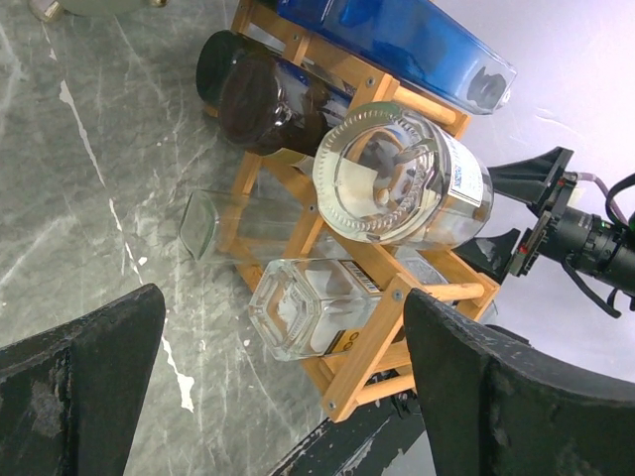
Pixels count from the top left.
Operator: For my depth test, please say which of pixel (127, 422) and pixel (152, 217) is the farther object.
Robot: pixel (152, 217)
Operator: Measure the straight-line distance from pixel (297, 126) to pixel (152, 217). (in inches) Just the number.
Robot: 7.3
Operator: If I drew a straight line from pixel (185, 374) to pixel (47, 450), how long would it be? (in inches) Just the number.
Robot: 13.6
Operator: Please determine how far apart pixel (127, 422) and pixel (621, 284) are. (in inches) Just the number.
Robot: 17.7
